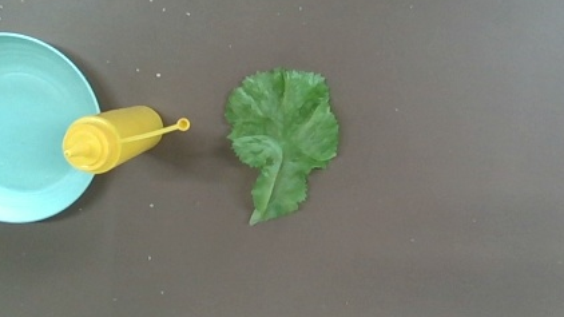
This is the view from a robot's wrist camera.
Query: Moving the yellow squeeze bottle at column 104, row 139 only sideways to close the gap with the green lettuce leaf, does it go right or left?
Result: right
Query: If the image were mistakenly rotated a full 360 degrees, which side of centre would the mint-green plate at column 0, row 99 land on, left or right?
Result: left
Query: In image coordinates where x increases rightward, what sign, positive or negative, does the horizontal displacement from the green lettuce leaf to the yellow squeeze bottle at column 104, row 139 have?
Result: negative
